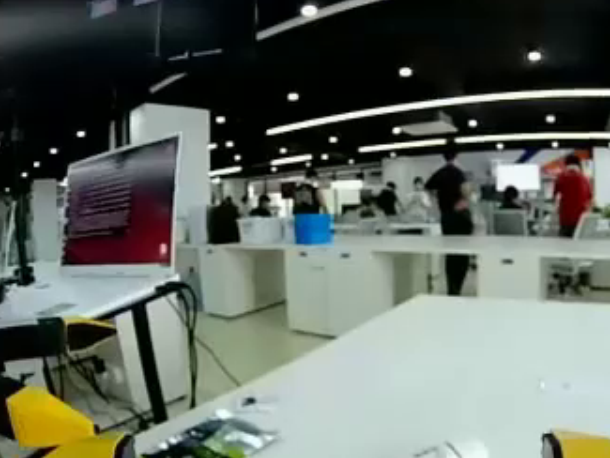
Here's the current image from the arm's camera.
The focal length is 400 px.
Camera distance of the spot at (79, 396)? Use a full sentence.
Along the camera's viewing axis, the spot at (79, 396) is 1.94 m out.

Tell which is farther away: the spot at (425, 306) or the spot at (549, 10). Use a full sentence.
Of the spot at (425, 306) and the spot at (549, 10), the more distant from the viewpoint is the spot at (549, 10).

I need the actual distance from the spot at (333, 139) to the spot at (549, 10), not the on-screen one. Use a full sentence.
The Euclidean distance from the spot at (333, 139) to the spot at (549, 10) measures 3.27 m.

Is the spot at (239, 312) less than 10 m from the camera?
yes

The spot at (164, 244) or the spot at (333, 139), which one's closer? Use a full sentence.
Looking at the spot at (333, 139) and the spot at (164, 244), what sits nearer the lens is the spot at (164, 244).

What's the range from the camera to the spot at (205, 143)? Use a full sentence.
The spot at (205, 143) sits 4.96 m from the camera.

